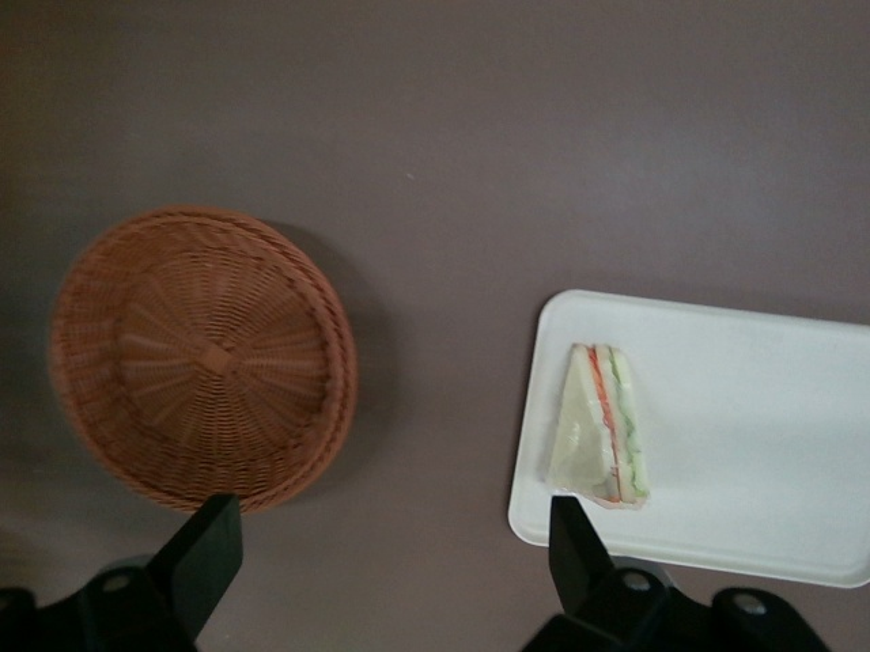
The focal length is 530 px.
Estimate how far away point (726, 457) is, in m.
0.517
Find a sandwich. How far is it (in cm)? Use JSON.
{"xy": [596, 462], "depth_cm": 52.3}
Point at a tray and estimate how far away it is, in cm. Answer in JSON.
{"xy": [753, 401], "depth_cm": 50.6}
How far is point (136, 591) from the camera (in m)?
0.101
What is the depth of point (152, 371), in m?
0.529
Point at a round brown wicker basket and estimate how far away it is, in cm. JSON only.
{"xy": [204, 353], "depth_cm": 52.2}
